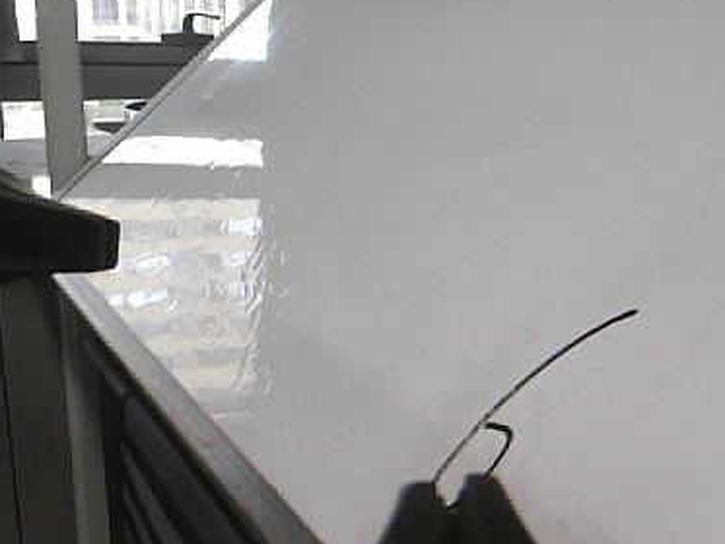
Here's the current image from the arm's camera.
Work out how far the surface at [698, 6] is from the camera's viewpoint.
Looks like 19.6 in.

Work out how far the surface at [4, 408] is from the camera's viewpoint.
Looks like 45.0 in.

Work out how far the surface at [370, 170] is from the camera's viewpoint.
Looks like 24.7 in.

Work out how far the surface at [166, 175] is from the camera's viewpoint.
Looks like 33.9 in.

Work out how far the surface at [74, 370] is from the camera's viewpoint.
Looks like 43.6 in.

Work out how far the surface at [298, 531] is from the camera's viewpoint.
Looks like 16.9 in.

